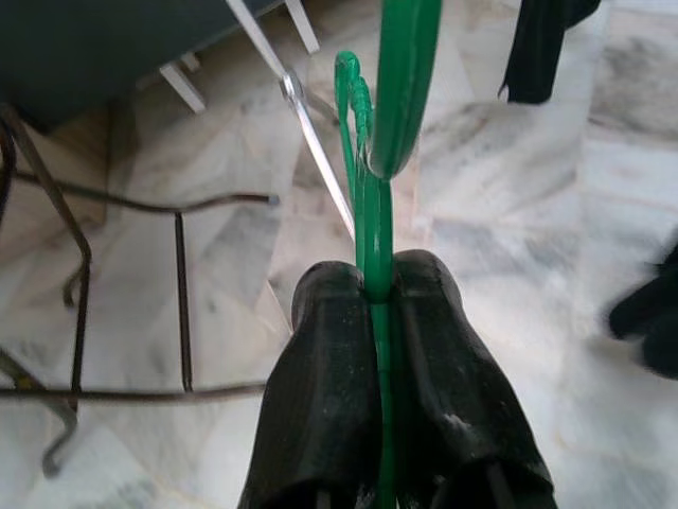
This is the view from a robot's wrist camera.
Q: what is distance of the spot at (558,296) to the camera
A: 70 cm
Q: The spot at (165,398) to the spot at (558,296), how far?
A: 64 cm
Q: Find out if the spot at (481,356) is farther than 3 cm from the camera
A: yes
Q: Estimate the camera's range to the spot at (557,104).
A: 87 cm
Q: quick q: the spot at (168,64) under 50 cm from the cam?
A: no
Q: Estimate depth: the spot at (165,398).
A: 67 cm
